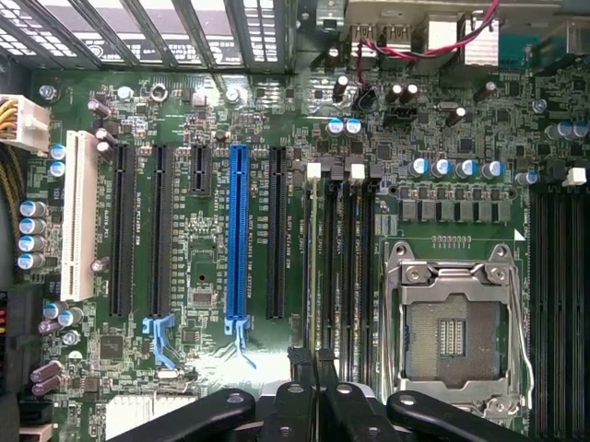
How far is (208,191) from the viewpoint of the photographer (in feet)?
0.641

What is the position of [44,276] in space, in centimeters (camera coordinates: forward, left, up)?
(19.2, 13.4, -2.8)

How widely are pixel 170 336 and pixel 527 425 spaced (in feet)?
0.667

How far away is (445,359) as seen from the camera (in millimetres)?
196

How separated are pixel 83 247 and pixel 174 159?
0.065 metres

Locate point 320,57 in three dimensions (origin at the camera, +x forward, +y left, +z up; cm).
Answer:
(20.1, -1.4, 9.4)

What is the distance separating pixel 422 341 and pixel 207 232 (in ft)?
0.430

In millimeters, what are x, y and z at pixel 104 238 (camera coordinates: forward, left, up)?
(196, 103, -7)

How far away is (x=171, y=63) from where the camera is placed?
19.4cm

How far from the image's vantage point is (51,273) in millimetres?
193

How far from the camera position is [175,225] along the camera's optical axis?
0.649 feet

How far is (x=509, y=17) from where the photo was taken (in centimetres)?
17.7

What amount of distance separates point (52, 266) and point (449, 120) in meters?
0.232

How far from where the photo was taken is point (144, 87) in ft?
0.656

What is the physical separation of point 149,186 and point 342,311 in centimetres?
12.5

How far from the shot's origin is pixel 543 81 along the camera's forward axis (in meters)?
0.206

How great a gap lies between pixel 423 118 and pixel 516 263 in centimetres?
9.7

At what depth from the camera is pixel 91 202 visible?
0.627ft
